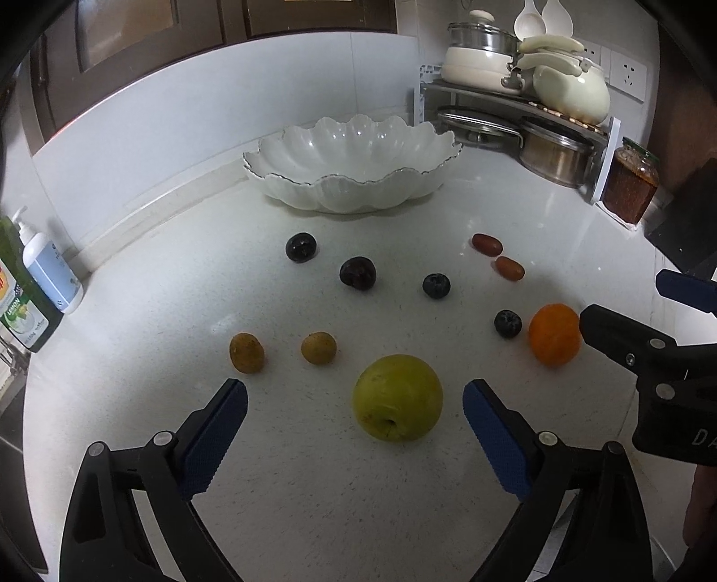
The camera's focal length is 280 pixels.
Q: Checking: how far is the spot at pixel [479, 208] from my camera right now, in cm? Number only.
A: 30.3
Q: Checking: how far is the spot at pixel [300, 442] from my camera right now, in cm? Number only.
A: 15.0
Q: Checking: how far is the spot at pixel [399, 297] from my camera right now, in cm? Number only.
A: 21.9
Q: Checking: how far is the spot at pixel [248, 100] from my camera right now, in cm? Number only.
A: 33.5
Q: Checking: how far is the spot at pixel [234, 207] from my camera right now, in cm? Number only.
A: 35.1
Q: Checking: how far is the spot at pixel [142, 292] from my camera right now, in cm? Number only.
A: 25.4
